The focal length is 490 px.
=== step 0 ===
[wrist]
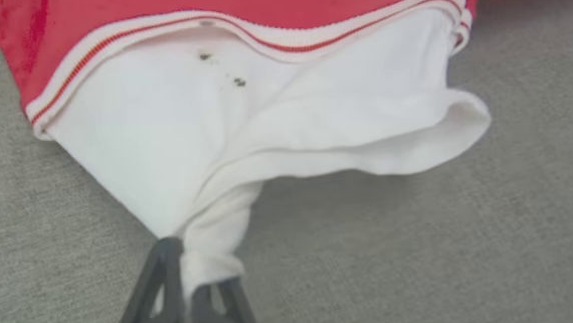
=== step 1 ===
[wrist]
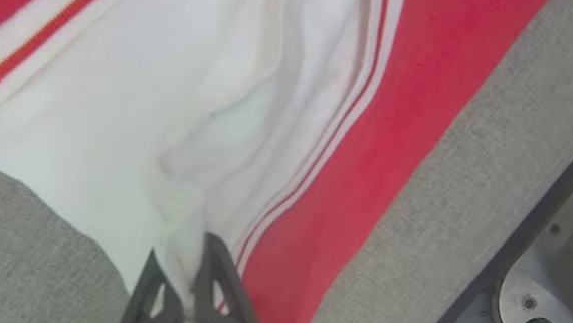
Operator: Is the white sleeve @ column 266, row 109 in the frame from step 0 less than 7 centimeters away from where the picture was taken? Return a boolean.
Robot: False
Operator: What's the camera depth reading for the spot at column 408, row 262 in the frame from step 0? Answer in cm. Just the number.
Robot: 17.1
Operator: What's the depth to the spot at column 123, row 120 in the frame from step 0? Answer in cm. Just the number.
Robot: 15.4
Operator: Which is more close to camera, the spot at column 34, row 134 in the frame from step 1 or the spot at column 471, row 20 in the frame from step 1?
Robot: spot at column 34, row 134 in the frame from step 1
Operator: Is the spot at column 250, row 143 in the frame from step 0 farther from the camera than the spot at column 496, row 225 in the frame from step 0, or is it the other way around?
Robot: spot at column 496, row 225 in the frame from step 0
